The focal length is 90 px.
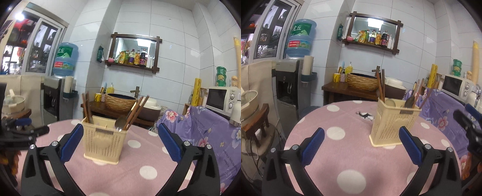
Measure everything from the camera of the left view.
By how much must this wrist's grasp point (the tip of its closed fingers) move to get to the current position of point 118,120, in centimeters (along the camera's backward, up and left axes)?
(-16.5, -3.9, 0.7)

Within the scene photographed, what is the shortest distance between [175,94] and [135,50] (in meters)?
0.854

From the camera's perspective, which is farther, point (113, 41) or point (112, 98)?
point (113, 41)

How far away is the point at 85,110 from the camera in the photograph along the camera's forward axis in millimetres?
291

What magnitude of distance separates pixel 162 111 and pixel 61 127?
929 millimetres

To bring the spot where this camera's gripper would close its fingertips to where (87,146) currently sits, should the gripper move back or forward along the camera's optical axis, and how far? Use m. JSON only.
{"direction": "forward", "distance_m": 0.139}

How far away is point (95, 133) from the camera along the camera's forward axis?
0.256 m

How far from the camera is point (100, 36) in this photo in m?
0.988

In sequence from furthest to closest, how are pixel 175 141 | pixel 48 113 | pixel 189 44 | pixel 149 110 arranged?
1. pixel 189 44
2. pixel 48 113
3. pixel 149 110
4. pixel 175 141

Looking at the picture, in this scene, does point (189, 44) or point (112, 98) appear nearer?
point (112, 98)

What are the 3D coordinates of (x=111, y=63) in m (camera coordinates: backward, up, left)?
(-1.237, 0.476, 0.128)

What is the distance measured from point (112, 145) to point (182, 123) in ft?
2.554

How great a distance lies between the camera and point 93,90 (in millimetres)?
1175

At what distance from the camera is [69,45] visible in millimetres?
780

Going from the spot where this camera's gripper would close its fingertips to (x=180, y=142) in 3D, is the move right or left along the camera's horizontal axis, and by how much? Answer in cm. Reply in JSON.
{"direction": "right", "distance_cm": 5.6}

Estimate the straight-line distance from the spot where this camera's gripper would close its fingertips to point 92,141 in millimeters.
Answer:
191

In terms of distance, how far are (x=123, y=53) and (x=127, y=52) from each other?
1.90 inches

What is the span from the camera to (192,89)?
105.6cm

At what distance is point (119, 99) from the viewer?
0.884 metres

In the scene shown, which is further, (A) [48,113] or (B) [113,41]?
(B) [113,41]

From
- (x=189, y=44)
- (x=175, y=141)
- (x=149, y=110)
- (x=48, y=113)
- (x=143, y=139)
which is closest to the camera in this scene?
(x=175, y=141)

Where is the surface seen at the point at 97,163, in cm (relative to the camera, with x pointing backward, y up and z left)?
(-26.1, -23.7, 8.2)

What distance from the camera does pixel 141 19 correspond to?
1114 mm

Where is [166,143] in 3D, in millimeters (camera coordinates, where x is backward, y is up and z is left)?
(-82, -50, -50)

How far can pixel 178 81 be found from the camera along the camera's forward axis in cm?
110.8

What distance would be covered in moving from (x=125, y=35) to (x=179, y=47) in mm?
847

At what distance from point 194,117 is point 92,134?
104.1cm
